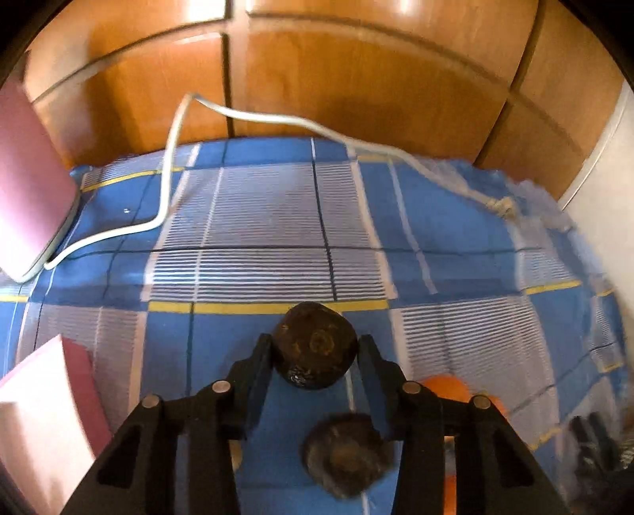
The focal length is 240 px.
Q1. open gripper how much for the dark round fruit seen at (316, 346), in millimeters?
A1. 37 millimeters

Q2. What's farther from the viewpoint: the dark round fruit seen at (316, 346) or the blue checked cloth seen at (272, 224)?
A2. The blue checked cloth

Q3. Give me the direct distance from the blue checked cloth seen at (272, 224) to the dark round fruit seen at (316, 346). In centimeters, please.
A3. 11.8 centimeters

